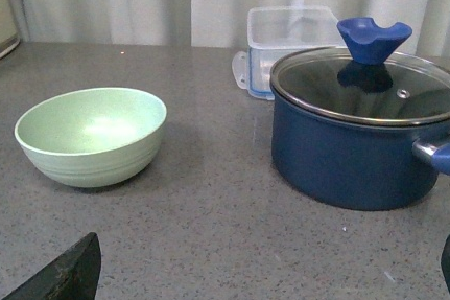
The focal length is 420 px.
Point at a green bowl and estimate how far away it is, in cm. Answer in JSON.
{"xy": [90, 138], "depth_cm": 44.0}
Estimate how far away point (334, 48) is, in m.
0.444
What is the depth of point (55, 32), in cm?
79.2
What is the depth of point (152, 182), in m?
0.398
